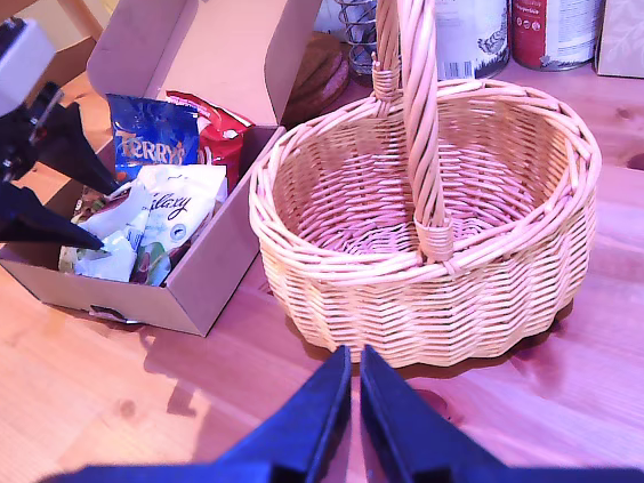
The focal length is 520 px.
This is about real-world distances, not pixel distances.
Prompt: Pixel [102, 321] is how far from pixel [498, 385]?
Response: 34.0 centimeters

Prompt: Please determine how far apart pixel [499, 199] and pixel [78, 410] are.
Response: 36.6 centimeters

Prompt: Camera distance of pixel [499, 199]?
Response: 40.6 centimeters

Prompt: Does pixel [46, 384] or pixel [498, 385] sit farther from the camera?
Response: pixel [46, 384]

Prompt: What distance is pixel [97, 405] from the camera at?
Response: 40.3 centimeters

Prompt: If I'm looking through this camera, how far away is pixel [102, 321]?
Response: 46.9 centimeters

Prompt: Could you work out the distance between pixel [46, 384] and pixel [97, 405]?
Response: 6.1 centimeters

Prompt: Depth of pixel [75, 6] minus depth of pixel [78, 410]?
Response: 51.4 centimeters

